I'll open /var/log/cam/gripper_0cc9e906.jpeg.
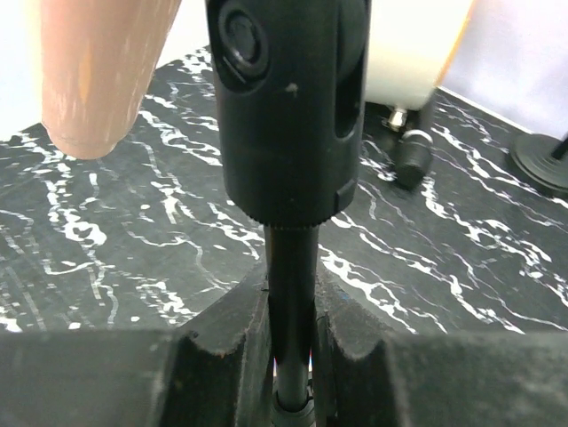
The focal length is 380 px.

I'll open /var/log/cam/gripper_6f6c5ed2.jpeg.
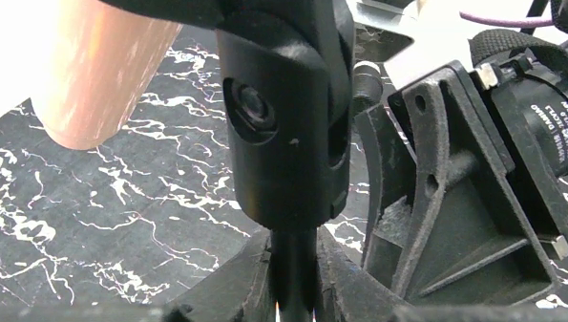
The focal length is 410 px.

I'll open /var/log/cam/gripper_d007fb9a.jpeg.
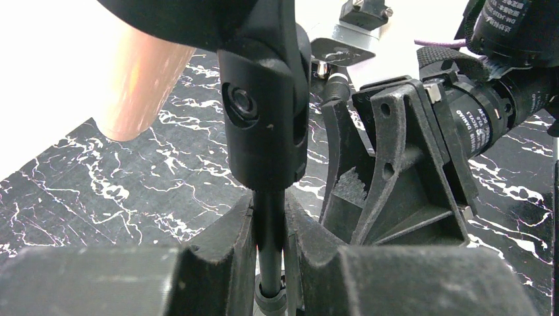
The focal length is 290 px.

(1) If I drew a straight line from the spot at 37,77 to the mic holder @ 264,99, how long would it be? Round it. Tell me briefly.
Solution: I'd say 54 centimeters.
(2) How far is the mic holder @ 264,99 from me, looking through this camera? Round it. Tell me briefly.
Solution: The mic holder @ 264,99 sits about 7 centimeters away.
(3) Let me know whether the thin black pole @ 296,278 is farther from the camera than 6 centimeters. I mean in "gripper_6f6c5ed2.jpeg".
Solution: yes
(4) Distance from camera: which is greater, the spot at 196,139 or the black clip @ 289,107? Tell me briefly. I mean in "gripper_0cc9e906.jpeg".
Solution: Looks like the spot at 196,139.
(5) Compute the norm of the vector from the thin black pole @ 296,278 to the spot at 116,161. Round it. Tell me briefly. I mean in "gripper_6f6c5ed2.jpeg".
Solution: Approximately 40 centimeters.
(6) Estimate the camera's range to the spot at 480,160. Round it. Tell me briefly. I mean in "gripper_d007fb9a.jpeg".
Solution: 41 centimeters, roughly.
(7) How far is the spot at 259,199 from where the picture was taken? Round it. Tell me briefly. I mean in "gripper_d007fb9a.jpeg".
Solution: 10 centimeters.
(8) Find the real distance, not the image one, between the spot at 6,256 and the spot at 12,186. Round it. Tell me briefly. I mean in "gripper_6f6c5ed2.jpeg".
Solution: About 9 centimeters apart.
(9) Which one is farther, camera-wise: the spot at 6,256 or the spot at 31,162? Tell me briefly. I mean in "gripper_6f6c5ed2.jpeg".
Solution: The spot at 31,162 is further away.
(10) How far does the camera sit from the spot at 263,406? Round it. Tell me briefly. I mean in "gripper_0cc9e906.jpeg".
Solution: 9 centimeters from the camera.
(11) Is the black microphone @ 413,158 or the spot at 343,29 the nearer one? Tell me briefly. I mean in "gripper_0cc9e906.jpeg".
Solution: Looks like the spot at 343,29.
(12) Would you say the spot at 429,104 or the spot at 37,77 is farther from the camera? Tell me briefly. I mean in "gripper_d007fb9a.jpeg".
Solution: That would be the spot at 37,77.
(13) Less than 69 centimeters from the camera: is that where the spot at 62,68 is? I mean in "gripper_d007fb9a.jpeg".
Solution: yes
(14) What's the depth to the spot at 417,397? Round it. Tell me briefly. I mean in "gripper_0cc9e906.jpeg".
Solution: Around 3 centimeters.
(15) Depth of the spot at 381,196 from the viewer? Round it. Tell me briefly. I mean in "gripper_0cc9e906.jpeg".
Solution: Approximately 46 centimeters.
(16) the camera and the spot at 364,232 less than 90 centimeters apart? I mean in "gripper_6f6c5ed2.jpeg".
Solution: yes
